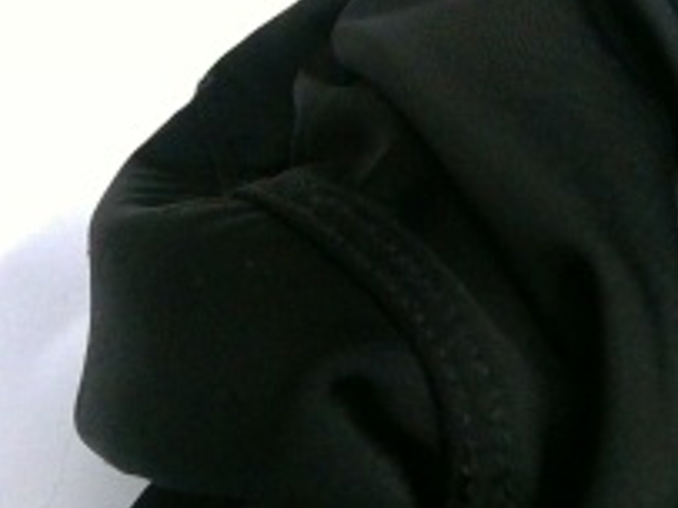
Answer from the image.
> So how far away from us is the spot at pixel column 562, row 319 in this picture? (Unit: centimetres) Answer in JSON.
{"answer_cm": 7.1}
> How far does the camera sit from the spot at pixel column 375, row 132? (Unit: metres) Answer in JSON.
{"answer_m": 0.081}
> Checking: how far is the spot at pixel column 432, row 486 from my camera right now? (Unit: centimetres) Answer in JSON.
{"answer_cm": 6.7}
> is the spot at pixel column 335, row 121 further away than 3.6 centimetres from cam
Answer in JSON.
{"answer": true}
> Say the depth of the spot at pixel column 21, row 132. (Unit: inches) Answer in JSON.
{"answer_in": 10.8}
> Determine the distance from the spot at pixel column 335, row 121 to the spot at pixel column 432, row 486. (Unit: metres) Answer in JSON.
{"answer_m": 0.042}
